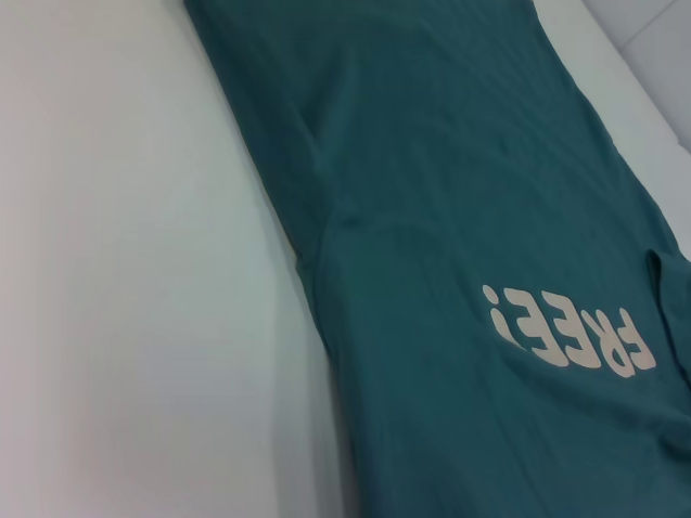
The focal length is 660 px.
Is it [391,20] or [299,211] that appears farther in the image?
[391,20]

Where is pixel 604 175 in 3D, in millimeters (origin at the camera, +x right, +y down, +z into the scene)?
(249, -81, 645)

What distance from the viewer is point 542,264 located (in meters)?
0.453

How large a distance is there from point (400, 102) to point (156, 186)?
230mm

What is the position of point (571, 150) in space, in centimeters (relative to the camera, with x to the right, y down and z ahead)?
(21.1, -10.2, 62.5)

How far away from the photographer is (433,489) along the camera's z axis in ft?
0.862

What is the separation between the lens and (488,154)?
1.657 ft

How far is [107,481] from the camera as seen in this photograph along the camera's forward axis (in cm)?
19.9

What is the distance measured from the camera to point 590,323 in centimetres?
44.5

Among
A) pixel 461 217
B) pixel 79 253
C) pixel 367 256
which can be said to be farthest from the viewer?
pixel 461 217

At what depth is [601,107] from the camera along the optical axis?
795 mm

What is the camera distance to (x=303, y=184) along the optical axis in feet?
1.074

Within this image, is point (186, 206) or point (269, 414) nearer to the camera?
point (269, 414)

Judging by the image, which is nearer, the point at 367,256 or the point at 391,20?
the point at 367,256

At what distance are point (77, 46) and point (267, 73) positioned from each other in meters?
0.104

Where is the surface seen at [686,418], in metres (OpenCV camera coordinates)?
(0.219, 0.103, 0.431)

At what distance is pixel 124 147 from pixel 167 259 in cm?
5.7

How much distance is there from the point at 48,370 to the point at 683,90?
100.2 centimetres

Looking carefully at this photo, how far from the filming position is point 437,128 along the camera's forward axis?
18.70 inches

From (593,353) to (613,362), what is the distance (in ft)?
0.069

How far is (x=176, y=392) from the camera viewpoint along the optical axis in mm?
229

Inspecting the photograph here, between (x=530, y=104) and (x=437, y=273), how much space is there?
0.331m

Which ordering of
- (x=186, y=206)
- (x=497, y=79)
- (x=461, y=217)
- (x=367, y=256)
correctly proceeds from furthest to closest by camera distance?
(x=497, y=79)
(x=461, y=217)
(x=367, y=256)
(x=186, y=206)
